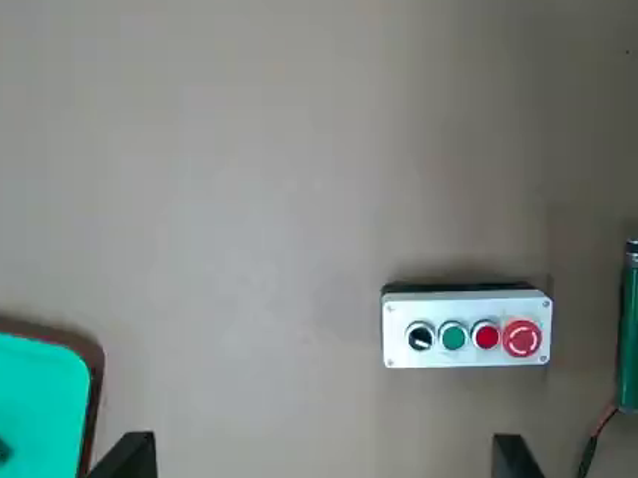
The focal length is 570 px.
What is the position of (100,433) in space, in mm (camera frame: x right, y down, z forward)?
(-259, 231, 685)

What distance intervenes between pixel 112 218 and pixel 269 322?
20.7 centimetres

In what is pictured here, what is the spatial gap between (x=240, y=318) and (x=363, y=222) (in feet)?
0.579

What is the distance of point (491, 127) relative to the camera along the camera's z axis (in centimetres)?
59.6

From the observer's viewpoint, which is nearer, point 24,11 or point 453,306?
point 453,306

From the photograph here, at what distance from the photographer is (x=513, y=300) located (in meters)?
0.558

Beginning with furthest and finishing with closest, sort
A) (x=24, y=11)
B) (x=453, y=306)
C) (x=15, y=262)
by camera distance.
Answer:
(x=15, y=262)
(x=24, y=11)
(x=453, y=306)

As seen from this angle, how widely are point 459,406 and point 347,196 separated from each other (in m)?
0.277

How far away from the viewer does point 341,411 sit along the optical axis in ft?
2.163

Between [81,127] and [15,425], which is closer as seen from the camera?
[81,127]

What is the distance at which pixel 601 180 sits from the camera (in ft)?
1.956

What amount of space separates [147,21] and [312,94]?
0.184 m

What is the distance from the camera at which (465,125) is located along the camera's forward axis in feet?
1.963

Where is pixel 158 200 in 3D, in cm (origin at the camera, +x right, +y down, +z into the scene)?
(-17.4, -4.1, 63.5)

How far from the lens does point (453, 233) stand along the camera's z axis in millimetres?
617

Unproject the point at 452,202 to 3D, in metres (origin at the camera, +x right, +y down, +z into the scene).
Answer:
(0.144, -0.040, 0.612)

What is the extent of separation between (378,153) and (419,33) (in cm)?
12.9

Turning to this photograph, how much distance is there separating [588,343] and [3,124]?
68.7 centimetres

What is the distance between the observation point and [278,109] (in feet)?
2.001

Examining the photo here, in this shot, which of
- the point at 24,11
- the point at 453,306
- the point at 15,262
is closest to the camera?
the point at 453,306

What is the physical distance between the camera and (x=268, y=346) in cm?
65.3

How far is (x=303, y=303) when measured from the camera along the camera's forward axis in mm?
642

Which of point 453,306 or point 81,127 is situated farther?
point 81,127
